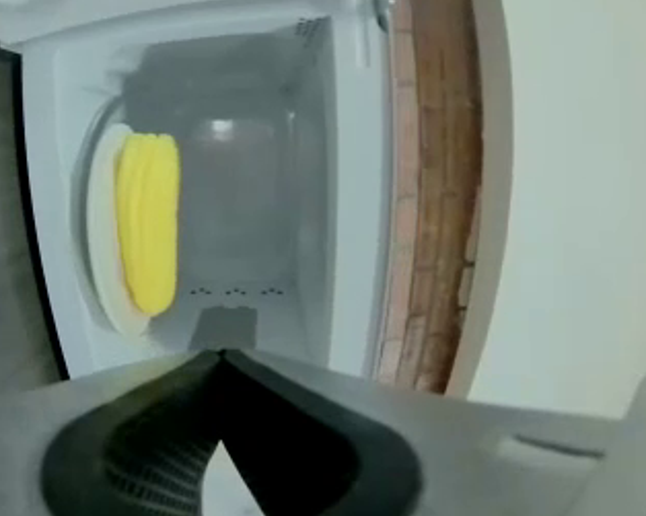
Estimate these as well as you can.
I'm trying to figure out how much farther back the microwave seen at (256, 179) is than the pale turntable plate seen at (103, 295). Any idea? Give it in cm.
about 24.0 centimetres

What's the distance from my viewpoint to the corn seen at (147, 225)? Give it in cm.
about 20.3 centimetres

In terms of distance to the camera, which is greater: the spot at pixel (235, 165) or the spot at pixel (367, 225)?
the spot at pixel (235, 165)

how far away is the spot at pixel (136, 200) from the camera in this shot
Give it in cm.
about 19.2 centimetres

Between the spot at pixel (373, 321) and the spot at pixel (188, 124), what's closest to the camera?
the spot at pixel (373, 321)

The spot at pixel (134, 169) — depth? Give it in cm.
about 18.7 centimetres

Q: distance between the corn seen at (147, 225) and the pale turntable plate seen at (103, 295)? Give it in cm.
about 6.1 centimetres

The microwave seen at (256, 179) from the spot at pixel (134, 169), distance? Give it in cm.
about 24.1 centimetres

